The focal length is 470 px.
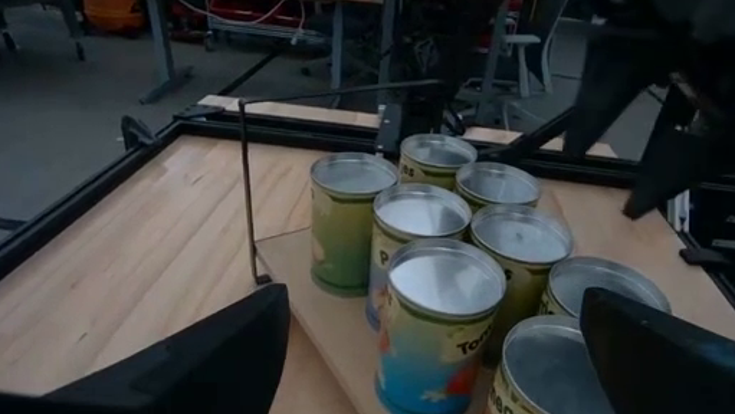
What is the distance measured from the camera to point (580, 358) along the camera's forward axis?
0.717ft

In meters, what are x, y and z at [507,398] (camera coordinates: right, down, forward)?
(0.064, 0.088, 0.204)

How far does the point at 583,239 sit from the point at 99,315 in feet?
1.730

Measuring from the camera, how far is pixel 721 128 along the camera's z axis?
0.277 meters

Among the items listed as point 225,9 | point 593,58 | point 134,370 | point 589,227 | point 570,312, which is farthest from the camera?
point 225,9

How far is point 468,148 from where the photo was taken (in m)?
0.417

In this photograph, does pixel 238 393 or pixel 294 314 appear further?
pixel 294 314

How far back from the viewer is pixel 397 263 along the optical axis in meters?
0.270

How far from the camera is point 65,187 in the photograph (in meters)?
2.323

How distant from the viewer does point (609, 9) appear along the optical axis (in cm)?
25.8

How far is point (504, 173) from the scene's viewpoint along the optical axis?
1.214 ft

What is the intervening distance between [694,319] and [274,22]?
3.729 metres

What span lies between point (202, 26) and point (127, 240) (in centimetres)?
426.9

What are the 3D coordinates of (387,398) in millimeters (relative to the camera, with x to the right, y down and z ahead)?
(13, 121, 287)

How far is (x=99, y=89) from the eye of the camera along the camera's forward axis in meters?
3.458

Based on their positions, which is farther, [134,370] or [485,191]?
[485,191]

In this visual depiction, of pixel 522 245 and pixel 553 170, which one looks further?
pixel 553 170

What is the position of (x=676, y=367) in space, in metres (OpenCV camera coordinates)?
(0.051, 0.026, 0.071)

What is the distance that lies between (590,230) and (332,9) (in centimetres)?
334.3

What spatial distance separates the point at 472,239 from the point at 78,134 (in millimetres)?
3084

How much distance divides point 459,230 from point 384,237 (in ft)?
0.162

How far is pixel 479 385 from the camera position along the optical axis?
1.018ft

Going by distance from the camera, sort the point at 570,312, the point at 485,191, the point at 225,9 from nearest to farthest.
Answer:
the point at 570,312 < the point at 485,191 < the point at 225,9
